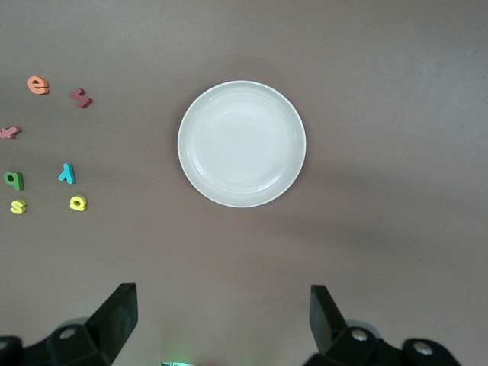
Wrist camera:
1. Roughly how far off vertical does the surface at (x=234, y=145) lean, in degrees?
89
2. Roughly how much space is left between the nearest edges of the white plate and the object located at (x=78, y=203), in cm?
19
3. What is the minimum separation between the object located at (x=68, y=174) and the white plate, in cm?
19
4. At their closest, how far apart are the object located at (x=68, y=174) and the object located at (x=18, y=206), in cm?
8
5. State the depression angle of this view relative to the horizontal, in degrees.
72
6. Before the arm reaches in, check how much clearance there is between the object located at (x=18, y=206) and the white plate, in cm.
30
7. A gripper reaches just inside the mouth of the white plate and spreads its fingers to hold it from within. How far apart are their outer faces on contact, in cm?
19
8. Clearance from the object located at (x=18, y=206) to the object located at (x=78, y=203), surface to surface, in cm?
8
